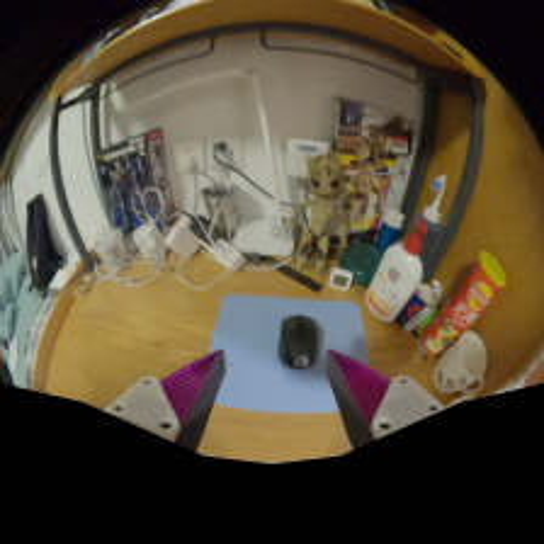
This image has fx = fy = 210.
the spot at (227, 180) camera depth:
0.491 metres
camera range to the spot at (377, 282):
0.347 metres
the spot at (312, 180) depth value:
0.388 metres
the spot at (287, 134) depth (from camera):
0.412 metres
direct distance the spot at (227, 180)–the spot at (287, 134):
0.188 metres
depth offset the spot at (200, 142) relative to the spot at (280, 98):
0.074 metres
depth at the spot at (258, 159):
0.456 metres
